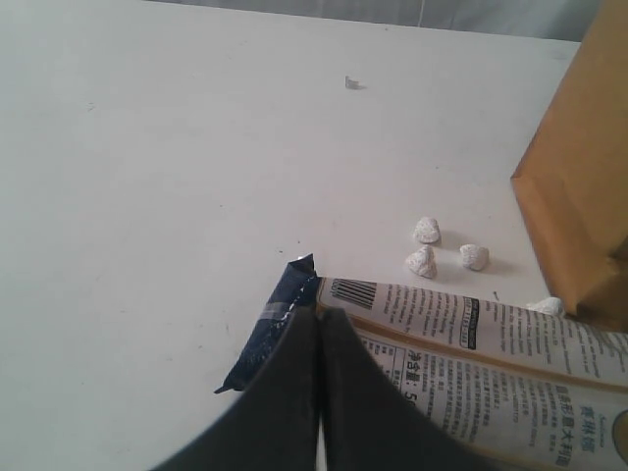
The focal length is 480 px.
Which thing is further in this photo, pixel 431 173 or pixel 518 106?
pixel 518 106

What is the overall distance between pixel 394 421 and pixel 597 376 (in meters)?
0.210

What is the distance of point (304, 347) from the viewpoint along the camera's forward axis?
93mm

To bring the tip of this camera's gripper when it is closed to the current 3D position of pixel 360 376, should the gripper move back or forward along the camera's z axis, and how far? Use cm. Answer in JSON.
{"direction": "back", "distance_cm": 3.6}

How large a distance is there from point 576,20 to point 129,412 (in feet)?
2.283

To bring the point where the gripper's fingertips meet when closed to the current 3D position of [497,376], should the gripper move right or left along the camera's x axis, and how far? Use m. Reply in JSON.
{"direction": "right", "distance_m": 0.085}

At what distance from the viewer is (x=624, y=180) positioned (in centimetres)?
24.7

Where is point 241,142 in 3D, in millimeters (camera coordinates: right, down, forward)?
(-62, -62, 421)

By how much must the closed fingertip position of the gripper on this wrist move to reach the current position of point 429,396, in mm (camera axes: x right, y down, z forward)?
(51, 50, 99)

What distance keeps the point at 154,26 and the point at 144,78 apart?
0.152m

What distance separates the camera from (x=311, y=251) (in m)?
0.322

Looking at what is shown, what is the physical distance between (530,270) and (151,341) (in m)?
0.242

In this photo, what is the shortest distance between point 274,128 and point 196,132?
0.070 meters

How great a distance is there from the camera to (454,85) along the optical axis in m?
0.540

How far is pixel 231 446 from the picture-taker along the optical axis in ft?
0.207

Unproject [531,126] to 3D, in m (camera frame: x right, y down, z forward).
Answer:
(0.216, -0.087, 0.482)

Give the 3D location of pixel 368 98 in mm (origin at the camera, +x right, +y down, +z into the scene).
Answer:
(58, -120, 504)

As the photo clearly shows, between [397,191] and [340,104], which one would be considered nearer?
[397,191]

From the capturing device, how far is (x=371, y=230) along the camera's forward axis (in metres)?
0.343

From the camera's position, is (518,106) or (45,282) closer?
(45,282)

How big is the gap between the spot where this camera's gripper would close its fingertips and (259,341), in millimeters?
125

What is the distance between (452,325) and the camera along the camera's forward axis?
0.249 m

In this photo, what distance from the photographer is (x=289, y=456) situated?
0.060 meters

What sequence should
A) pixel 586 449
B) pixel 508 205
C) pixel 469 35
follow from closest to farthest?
pixel 586 449 < pixel 508 205 < pixel 469 35

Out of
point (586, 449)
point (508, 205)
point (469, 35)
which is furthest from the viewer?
point (469, 35)

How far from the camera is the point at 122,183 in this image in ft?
1.201

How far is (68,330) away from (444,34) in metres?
0.589
